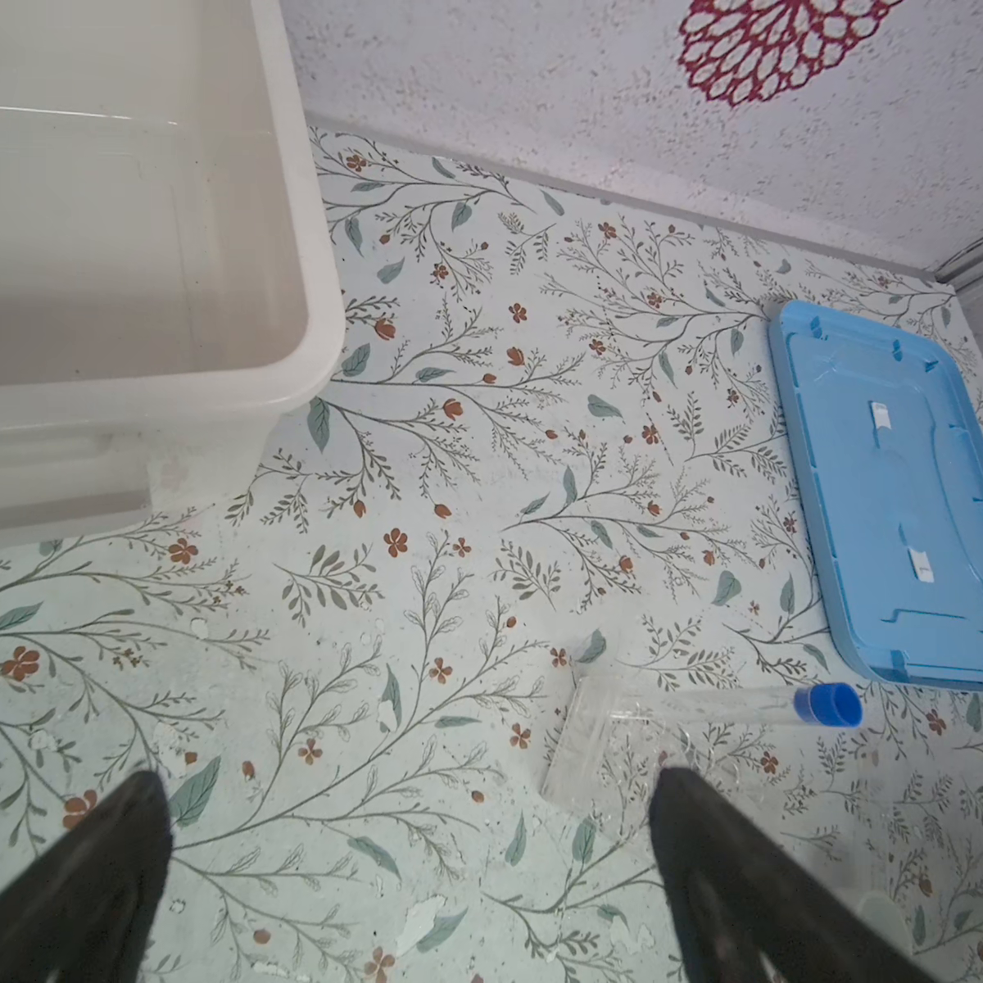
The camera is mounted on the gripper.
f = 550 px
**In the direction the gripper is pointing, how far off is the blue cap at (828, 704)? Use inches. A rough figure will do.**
About 4 in

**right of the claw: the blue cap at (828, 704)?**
Yes

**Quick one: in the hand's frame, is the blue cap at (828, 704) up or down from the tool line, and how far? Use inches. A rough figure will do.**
3 in down

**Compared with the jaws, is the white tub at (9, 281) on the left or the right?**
Left

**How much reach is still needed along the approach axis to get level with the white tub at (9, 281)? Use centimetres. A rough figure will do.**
About 30 cm

